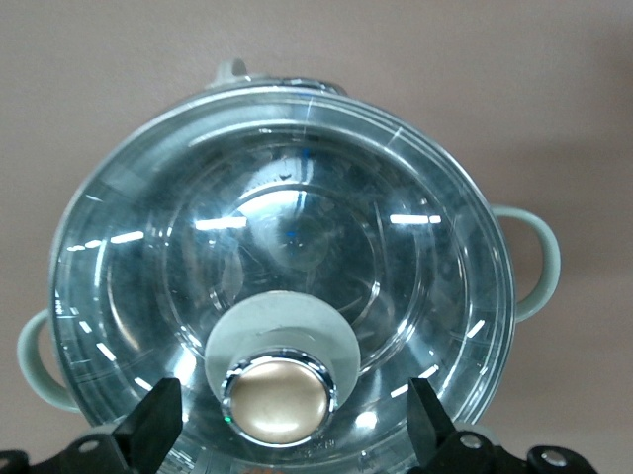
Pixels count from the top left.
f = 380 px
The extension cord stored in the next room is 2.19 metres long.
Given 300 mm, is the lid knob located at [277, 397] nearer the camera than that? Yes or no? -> yes
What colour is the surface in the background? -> The background surface is a pinkish brown.
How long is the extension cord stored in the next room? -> 2.19 metres
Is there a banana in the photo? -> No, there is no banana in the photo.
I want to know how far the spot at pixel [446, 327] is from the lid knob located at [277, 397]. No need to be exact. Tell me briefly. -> About 102 mm, straight-line.
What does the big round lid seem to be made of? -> It seems to be made of clear glass.
